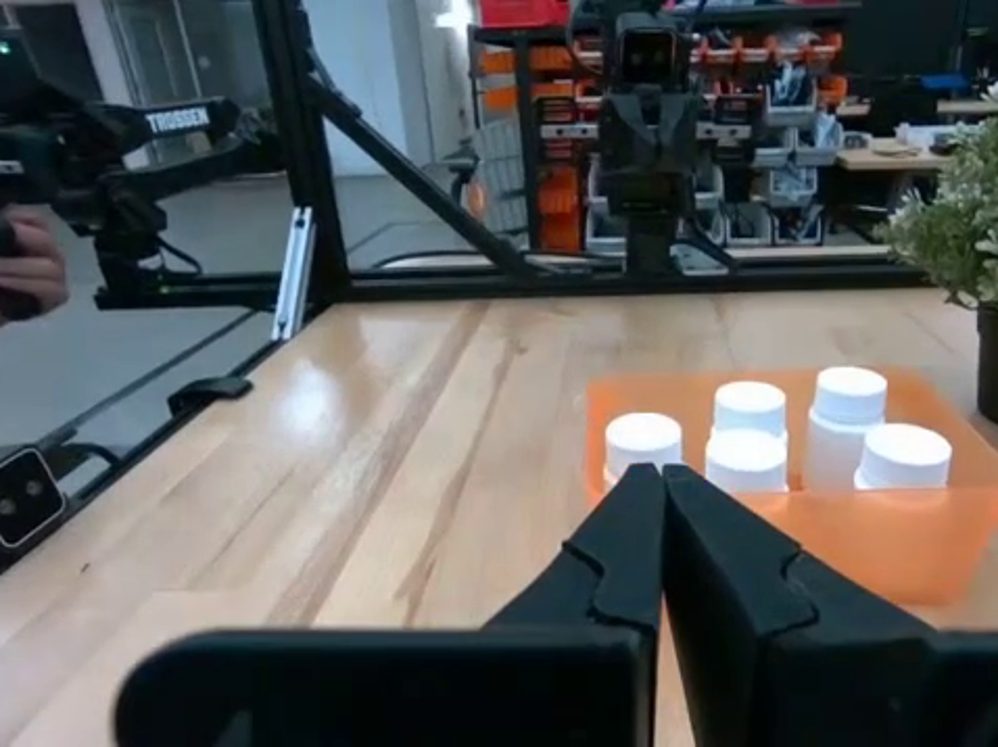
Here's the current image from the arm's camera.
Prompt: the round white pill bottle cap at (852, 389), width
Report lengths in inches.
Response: 1.3 in

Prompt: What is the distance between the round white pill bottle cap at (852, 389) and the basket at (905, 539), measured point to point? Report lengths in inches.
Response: 3.3 in

